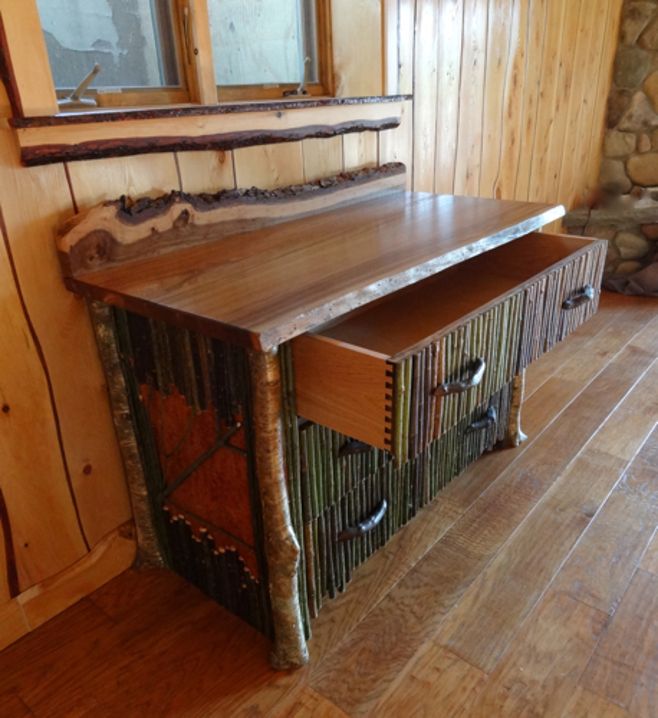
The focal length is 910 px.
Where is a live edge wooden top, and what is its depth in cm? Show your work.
Position in the image: (312, 264)
Edges: (75, 290), (562, 208)
Span in pixels = √((562 - 75)² + (290 - 208)²) = 494 px
Actual span ≈ 124.9 cm
Depth = focal length · actual span / span in pixels = 910 · 124.9 / 494 = 230.1 cm
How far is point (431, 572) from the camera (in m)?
2.729
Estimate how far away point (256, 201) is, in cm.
265.6
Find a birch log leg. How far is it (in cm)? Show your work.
Position in the image: (277, 513)
Edges: (263, 352), (292, 665)
Span in pixels = √((292 - 263)² + (665 - 352)²) = 314 px
Actual span ≈ 77.2 cm
Depth = focal length · actual span / span in pixels = 910 · 77.2 / 314 = 223.7 cm
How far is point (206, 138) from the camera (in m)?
2.510
